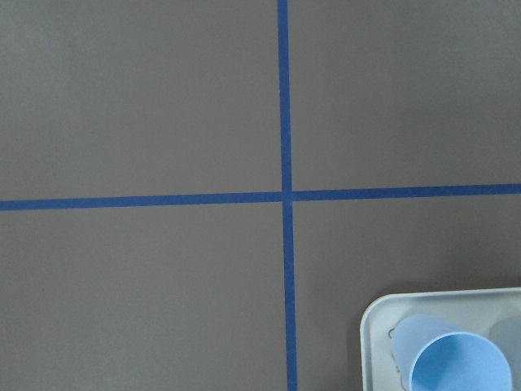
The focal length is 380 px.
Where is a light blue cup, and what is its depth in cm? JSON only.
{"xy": [438, 358], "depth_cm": 35.7}
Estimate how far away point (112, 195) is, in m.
0.379
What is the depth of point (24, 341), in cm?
37.9
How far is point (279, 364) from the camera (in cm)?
37.1
